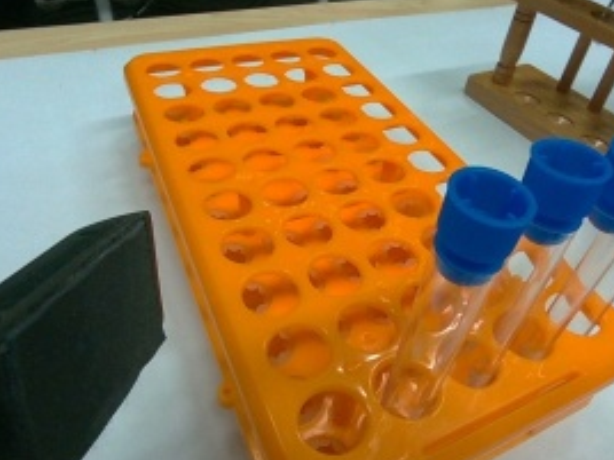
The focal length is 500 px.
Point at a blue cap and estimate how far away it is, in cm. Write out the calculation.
Location: (482, 248)
Edges: (450, 280), (503, 173)
Size in pixels = sqrt((503 - 450)^2 + (280 - 173)^2) = 119 px
True size ≈ 2.3 cm
Distance from the camera = focal length * true size / size in pixels = 500 * 2.3 / 119 = 9.7 cm
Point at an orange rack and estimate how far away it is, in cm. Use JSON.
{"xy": [298, 165], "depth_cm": 20.8}
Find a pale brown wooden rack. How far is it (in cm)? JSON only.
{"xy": [532, 99], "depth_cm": 35.7}
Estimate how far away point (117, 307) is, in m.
0.076
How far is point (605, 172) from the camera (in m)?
0.099
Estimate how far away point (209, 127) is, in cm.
22.1
